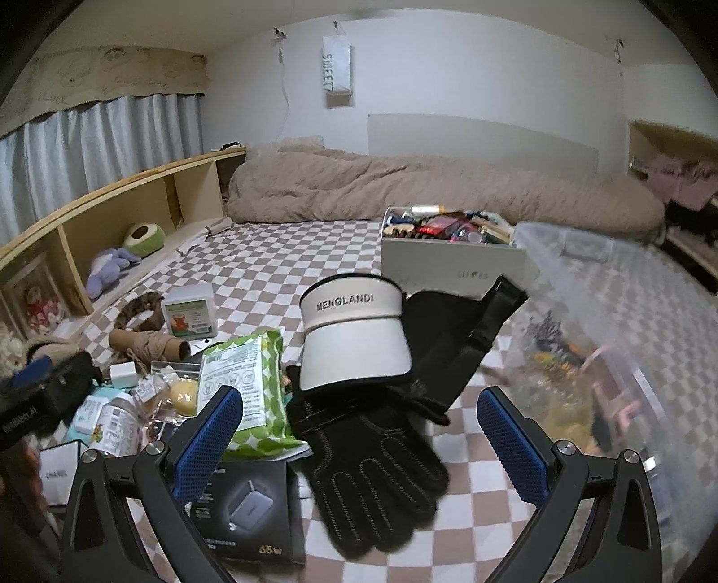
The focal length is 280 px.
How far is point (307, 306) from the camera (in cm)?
39.7
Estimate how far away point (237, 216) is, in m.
0.954
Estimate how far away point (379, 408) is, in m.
0.291
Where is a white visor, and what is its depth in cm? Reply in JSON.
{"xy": [355, 341], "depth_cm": 33.6}
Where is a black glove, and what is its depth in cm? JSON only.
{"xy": [373, 476], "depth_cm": 22.2}
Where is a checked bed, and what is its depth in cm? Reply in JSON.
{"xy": [292, 259], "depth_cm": 70.3}
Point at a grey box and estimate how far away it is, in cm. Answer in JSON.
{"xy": [449, 264], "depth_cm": 50.0}
